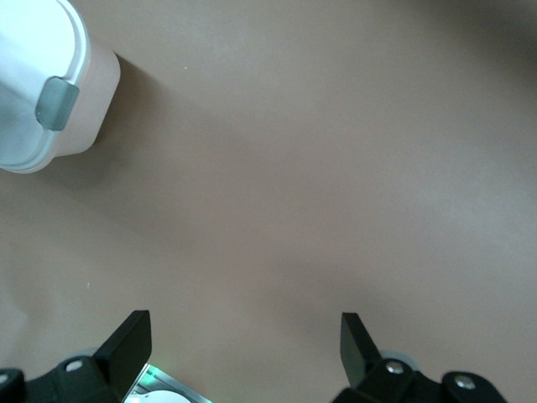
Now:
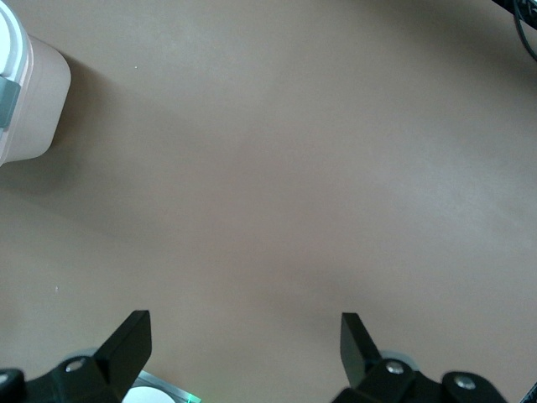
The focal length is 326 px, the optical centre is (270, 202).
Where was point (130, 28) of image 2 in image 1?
[183, 28]
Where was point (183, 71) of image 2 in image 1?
[233, 75]
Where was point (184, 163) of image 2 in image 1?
[226, 169]
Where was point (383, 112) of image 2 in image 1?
[440, 130]
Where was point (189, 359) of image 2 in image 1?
[214, 369]
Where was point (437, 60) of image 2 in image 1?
[506, 78]
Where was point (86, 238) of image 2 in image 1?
[121, 237]
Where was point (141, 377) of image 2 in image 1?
[164, 381]
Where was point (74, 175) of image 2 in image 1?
[115, 173]
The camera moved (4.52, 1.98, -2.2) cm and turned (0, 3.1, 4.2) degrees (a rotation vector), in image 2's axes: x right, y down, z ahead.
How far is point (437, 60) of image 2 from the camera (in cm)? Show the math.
Match in image 1: (506, 78)
Lens distortion: small
Corrected for the turn = (506, 78) rotated by (0, -3.1, -4.2) degrees = (471, 67)
Disparity in x = 471 - 437 = 34 px
Pixels from centre = 471 - 270 = 201 px
Depth = (focal length * move right - pixels from centre * move ahead) / disparity = (326 * 4.52 - 201 * (-2.2)) / 34 = (1473.52 - (-442.2)) / 34 = 1915.72 / 34 = 56.3 cm
